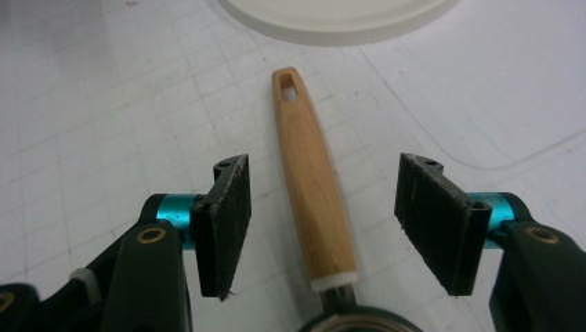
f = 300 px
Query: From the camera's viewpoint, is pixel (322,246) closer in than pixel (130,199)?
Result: yep
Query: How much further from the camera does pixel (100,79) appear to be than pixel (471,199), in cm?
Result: 13.7
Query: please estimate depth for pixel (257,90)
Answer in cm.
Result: 18.5
